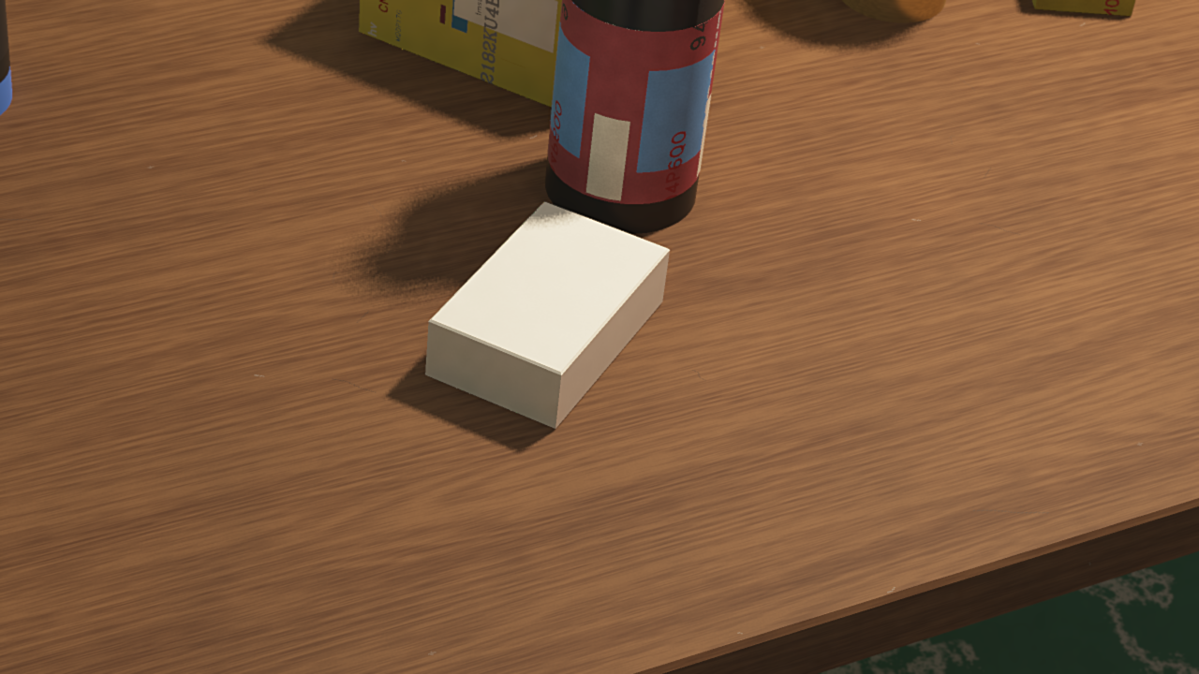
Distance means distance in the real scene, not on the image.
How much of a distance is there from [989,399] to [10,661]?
0.374m

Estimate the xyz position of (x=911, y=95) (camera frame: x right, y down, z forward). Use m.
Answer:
(0.140, -0.108, 1.055)

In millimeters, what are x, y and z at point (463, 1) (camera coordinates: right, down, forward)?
(-59, -144, 1013)

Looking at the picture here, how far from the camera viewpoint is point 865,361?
90.6cm

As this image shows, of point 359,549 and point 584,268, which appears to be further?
point 584,268

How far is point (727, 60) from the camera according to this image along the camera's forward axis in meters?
1.064

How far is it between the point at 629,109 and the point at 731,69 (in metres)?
0.152

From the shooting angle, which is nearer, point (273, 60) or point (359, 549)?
point (359, 549)

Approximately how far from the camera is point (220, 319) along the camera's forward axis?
89.0 centimetres

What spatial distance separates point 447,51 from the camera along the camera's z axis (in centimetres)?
103.3

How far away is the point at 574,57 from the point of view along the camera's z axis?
91.7 centimetres

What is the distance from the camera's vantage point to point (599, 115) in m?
0.923

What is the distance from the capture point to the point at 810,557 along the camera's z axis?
2.688ft

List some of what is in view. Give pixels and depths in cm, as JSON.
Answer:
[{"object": "box", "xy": [546, 314], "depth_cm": 86.7}]

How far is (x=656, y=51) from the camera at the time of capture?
901 mm

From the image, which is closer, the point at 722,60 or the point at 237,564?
the point at 237,564

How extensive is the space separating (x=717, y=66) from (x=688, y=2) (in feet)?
0.556

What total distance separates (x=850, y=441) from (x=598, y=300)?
0.350 feet
